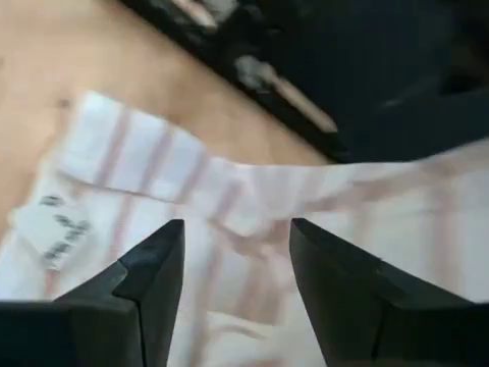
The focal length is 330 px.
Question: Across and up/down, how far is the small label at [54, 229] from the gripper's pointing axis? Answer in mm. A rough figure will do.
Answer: left: 100 mm; down: 37 mm

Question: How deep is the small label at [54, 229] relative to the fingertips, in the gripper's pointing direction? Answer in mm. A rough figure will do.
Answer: 75 mm

